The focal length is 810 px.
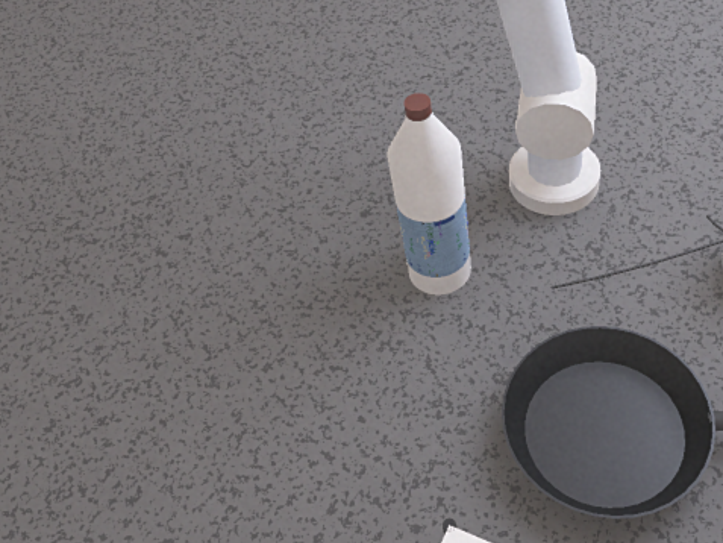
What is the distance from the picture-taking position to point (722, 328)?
3.329 feet

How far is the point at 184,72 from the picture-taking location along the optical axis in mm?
1500

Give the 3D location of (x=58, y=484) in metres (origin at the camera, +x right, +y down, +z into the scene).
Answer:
(-0.366, 0.257, 1.040)

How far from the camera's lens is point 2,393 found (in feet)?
3.72

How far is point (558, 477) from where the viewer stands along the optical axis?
0.93 meters

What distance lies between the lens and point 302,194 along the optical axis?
1.27 m

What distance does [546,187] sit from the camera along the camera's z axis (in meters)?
1.16

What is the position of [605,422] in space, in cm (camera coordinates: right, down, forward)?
(29.2, 18.0, 96.3)

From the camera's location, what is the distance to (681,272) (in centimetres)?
107.5

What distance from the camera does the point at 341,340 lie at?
1.10m

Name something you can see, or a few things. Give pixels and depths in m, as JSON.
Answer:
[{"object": "pan", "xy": [625, 422], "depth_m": 0.958}, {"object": "bottle", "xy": [431, 199], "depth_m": 0.961}]

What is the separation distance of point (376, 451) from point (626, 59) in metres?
0.80
